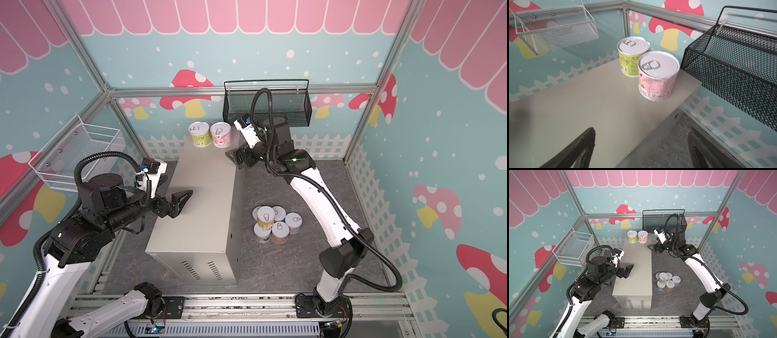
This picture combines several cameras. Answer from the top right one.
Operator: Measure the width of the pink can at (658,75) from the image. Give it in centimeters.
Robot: I'd say 6.5 centimetres.
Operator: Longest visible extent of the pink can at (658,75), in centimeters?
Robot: 9.5 centimetres.
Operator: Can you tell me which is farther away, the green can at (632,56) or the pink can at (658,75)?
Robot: It would be the green can.
